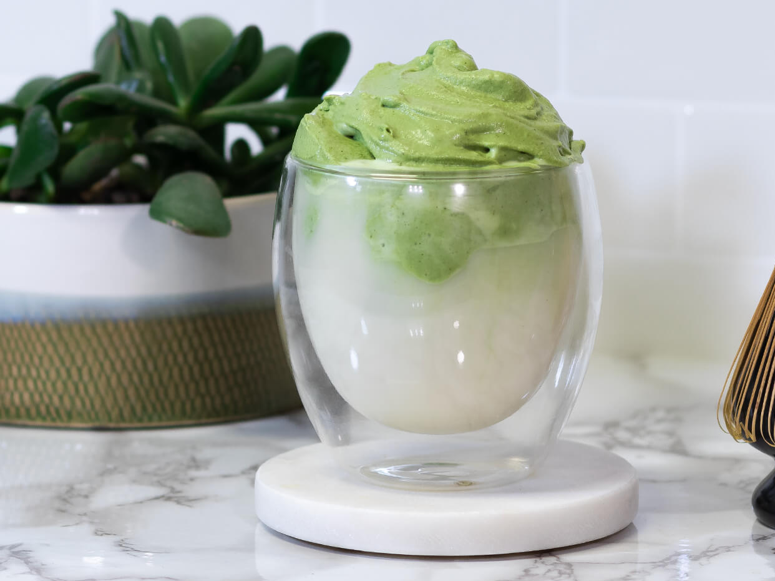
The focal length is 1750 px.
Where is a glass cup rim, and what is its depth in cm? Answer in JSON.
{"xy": [428, 171], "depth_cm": 44.7}
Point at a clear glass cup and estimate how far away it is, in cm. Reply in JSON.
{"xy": [439, 314], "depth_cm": 45.1}
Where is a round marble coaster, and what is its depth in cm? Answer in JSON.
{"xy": [448, 517], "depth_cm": 45.1}
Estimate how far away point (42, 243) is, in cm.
56.2
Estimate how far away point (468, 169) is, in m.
0.448
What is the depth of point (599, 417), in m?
0.588
